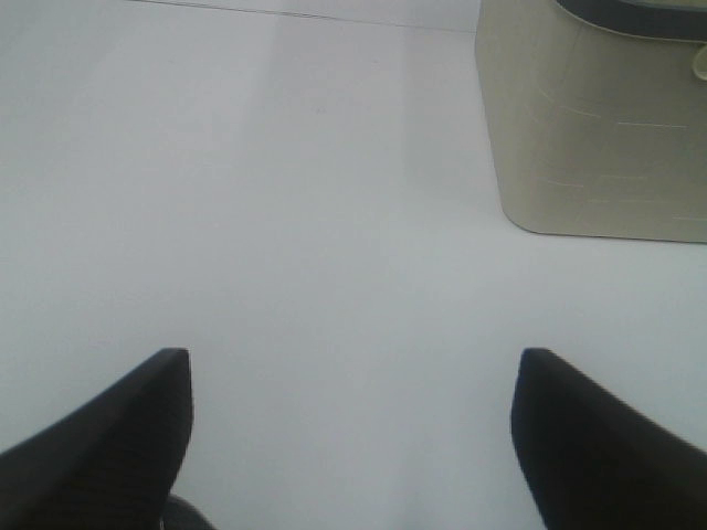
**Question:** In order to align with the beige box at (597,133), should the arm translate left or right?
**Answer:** Right

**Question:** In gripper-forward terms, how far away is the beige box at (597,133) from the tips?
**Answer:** 10.8 in

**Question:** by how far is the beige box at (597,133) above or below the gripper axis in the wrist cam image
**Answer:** 0.4 in up

